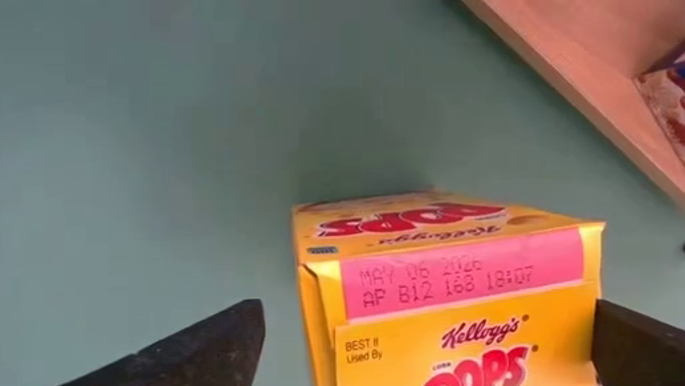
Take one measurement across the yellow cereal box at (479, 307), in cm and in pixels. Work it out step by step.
True span ~ 6.6 cm
Opposite edges: (306, 327), (598, 295)
Span in pixels = sqrt((598 - 306)**2 + (327 - 295)**2) = 294 px
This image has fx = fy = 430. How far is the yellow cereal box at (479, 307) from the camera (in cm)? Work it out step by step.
Distance = focal length * true span / span in pixels = 430 * 6.6 / 294 = 9.7 cm
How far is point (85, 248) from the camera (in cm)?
19.8
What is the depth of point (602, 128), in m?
0.180
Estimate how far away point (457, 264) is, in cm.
9.1
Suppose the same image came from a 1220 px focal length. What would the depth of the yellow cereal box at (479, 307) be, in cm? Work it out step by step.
Distance = focal length * true span / span in pixels = 1220 * 6.6 / 294 = 27.4 cm
